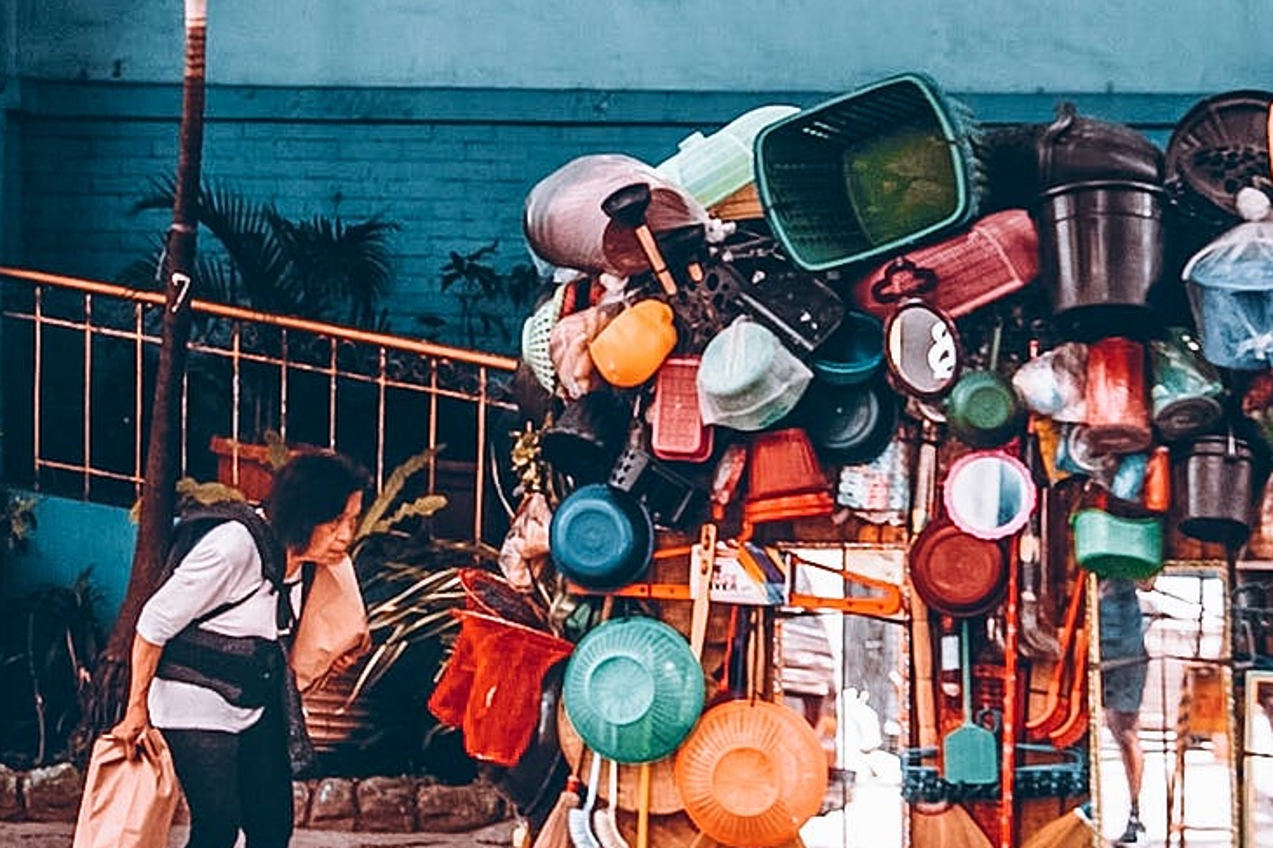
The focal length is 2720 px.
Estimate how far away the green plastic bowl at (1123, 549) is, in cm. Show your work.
Edge pixels: (1073, 544), (1164, 544)
Actual size ≈ 24.2 cm
Size in the image = 1164 - 1073 = 91 px
Depth = focal length × actual size / size in the image = 2720 × 24.2 / 91 = 723.3 cm
